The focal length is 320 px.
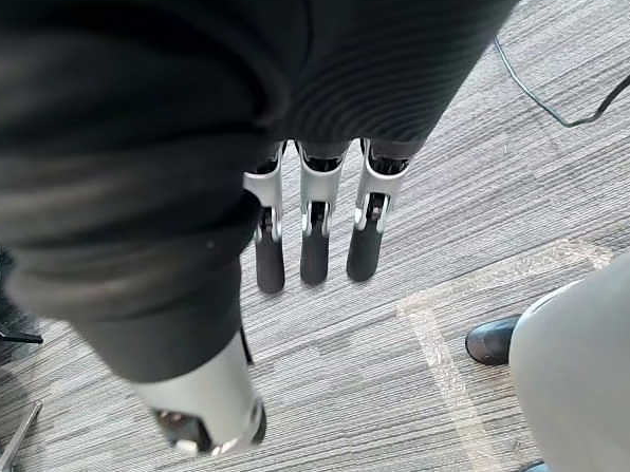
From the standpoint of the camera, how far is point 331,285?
2.041 feet

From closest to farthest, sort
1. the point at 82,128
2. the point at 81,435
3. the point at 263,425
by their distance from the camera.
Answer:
1. the point at 82,128
2. the point at 263,425
3. the point at 81,435

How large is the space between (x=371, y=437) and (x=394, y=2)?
24.88 inches

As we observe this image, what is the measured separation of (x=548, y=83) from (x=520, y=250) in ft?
0.899

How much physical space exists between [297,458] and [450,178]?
0.587 metres

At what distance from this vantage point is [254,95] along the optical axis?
5.1cm

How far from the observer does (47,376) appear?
0.915 meters

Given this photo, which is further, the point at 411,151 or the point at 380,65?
the point at 411,151

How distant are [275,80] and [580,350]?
19.1cm

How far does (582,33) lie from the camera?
529 mm

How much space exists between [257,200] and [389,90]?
3.7 cm

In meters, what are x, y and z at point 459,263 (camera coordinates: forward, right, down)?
(0.539, 0.238, 0.046)

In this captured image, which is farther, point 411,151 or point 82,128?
point 411,151

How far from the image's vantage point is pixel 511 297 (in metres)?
0.503

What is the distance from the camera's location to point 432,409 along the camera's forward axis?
0.517 meters

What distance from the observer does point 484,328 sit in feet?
1.626

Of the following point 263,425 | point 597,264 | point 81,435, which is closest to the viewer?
point 263,425

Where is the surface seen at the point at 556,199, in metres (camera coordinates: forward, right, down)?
(0.504, 0.366, -0.056)

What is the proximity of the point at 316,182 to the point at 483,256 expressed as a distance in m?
0.483

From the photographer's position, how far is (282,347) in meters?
0.643

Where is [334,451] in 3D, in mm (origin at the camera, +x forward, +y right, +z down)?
(565, 35, 392)

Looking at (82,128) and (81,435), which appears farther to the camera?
(81,435)

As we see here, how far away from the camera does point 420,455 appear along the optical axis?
20.12 inches
